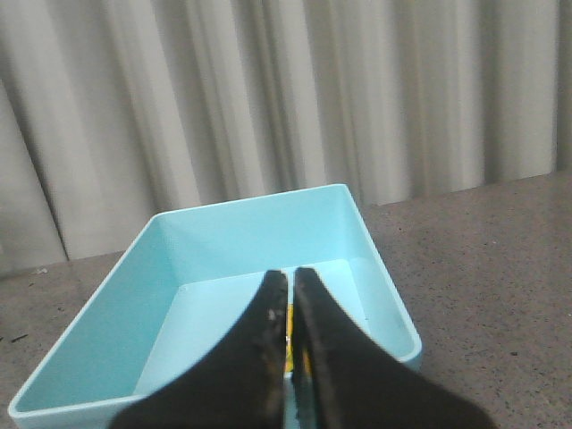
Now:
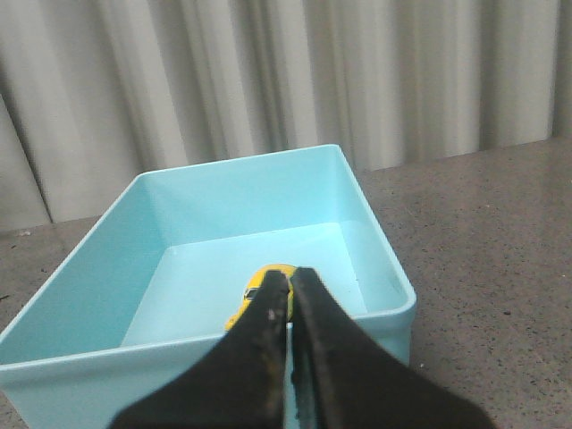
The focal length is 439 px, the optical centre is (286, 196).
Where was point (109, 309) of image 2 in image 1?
[125, 351]
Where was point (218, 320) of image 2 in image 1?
hidden
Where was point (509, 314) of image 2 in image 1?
[516, 354]
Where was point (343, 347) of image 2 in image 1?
on the gripper
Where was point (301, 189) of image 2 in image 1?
[310, 228]
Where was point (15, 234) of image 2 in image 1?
[32, 272]
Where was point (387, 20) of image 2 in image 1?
[390, 63]
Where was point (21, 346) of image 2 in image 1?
[45, 391]
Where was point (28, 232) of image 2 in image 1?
[45, 270]
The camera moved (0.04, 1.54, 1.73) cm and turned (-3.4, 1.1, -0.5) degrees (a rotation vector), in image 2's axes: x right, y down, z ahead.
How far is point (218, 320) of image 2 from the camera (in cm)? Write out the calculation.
Match in image 1: hidden, so can't triangulate
Estimated depth ≈ 39.8 cm
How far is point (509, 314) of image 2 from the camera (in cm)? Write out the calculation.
Match in image 1: (516, 354)
Lens distortion: small
With the camera's turn undone = (516, 354) rotated by (3.4, -1.1, 0.5) degrees = (500, 326)
Shift in y = 326 − 314 = 12 px
Pixels from centre = 326 − 196 = 130 px
Depth = (focal length × move down − pixels from centre × move ahead) / shift = (439 × 1.54 − 130 × 1.73) / 12 = (676.06 − 224.9) / 12 = 451.16 / 12 = 37.6 cm
